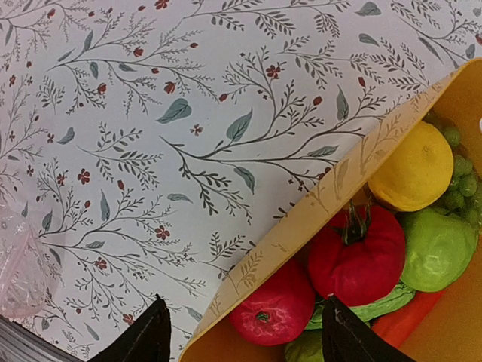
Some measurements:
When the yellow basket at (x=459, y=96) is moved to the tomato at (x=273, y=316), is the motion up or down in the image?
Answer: Down
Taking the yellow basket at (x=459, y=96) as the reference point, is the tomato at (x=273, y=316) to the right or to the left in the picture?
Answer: Left
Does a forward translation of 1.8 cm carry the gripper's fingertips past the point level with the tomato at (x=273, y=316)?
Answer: No
